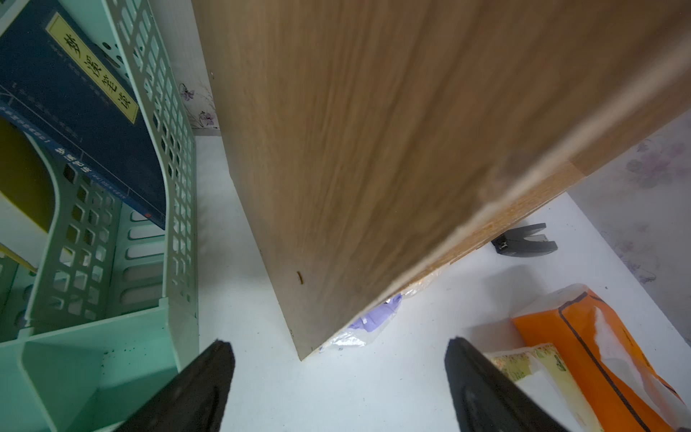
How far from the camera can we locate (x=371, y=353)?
28.6 centimetres

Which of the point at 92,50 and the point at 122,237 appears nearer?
the point at 92,50

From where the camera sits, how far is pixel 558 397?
0.24 meters

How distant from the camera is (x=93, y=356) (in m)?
0.22

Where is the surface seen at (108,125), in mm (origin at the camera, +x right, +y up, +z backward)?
(-230, 81, -237)

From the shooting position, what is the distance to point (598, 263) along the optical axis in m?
0.45

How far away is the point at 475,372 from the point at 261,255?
28.0 centimetres

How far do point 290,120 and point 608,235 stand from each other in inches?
30.33

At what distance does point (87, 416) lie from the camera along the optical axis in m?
0.20

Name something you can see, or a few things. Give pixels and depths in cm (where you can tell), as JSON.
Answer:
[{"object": "purple pack", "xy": [373, 321]}, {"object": "shelf", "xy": [373, 149]}, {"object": "stapler", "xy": [524, 242], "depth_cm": 39.8}]

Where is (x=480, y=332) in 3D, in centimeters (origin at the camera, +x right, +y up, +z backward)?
(18.9, -15.2, -32.9)

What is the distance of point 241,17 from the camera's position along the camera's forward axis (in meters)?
0.10

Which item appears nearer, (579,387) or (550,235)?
(579,387)

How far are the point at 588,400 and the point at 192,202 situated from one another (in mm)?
514

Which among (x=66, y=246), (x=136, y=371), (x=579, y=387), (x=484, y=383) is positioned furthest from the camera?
(x=579, y=387)

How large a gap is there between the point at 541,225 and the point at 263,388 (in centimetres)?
49.2

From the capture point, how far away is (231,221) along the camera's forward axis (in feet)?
1.08

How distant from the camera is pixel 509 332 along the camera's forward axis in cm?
33.7
